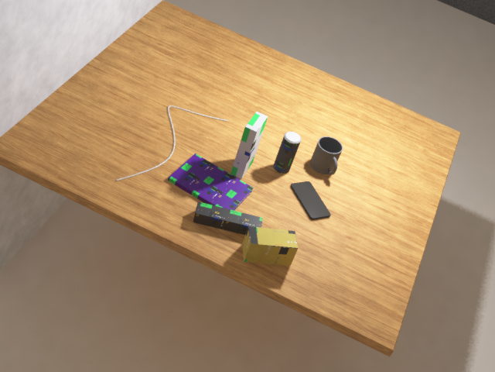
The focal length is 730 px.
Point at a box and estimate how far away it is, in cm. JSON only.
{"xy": [249, 144], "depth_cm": 210.3}
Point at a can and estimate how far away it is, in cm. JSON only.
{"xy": [287, 152], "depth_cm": 219.0}
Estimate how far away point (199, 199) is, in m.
2.085
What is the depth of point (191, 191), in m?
2.086
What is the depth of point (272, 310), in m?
2.653
